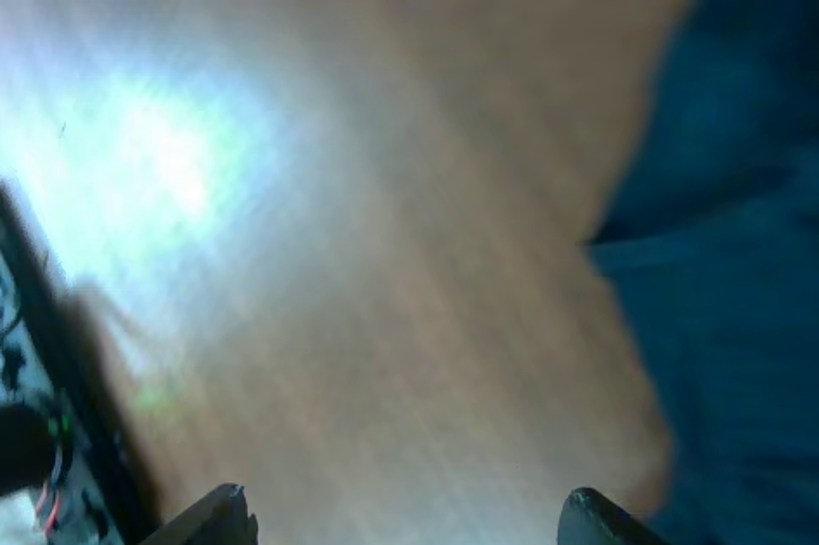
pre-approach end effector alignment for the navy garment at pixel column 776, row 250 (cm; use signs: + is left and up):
-10.9, +1.9
